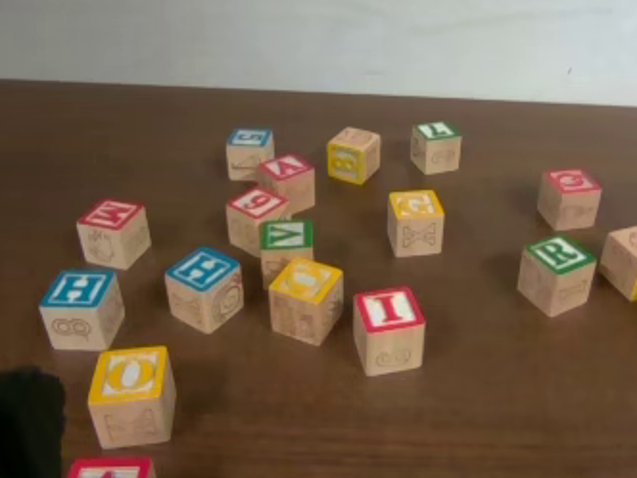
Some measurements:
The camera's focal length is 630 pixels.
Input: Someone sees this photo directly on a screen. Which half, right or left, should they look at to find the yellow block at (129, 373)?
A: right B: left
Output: B: left
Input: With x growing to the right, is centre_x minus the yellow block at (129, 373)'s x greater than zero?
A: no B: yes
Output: B: yes
